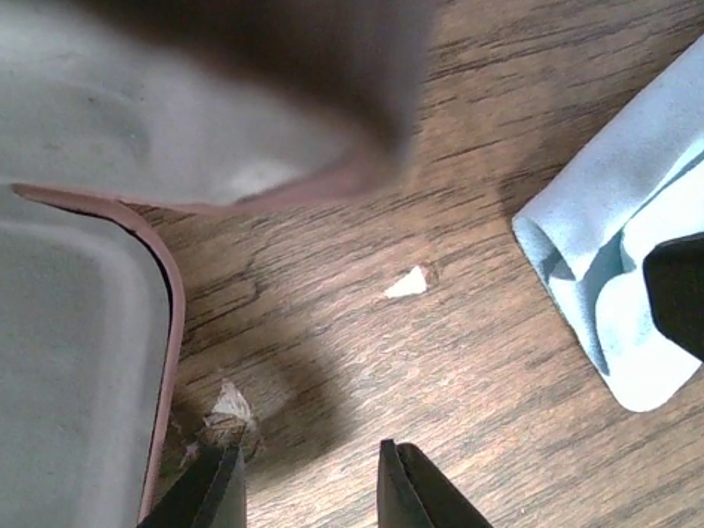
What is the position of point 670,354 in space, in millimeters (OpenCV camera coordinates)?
(66, 19, 125)

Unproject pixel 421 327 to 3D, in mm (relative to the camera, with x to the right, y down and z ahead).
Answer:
(13, 12, 108)

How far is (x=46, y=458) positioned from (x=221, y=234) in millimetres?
45

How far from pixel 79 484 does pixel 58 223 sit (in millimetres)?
43

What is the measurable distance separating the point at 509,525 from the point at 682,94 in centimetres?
9.2

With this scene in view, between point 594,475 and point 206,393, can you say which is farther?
point 594,475

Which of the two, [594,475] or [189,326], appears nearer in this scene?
[189,326]

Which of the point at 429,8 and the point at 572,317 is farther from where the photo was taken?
the point at 572,317

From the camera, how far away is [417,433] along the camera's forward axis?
0.112 meters

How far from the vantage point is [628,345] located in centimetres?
11.8

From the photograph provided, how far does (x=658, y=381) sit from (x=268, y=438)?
8.4 cm

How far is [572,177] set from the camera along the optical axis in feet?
0.352

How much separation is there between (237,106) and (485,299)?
58 millimetres

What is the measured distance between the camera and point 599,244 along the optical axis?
10.8 centimetres

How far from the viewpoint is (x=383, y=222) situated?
10.2 centimetres

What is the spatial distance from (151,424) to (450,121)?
2.84 inches

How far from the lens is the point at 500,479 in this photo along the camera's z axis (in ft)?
0.398

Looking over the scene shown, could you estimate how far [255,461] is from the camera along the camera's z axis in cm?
10.1

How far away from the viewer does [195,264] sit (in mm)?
91

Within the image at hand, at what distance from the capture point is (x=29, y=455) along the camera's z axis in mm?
87

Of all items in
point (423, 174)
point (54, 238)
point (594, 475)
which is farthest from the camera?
point (594, 475)

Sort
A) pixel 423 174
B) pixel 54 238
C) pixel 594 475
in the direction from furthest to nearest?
pixel 594 475 > pixel 423 174 > pixel 54 238

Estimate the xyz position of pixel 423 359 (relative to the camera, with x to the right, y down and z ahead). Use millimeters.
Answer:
(13, 18, 109)
